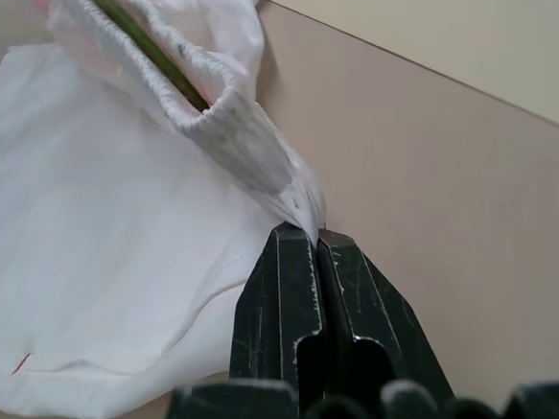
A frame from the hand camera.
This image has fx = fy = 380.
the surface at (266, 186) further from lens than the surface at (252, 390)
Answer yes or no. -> yes
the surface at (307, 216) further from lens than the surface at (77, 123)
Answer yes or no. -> no
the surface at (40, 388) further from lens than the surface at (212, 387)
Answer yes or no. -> yes
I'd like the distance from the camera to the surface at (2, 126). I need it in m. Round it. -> 0.27
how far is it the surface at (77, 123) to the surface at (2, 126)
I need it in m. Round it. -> 0.06
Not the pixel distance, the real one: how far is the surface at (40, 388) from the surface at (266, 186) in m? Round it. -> 0.15
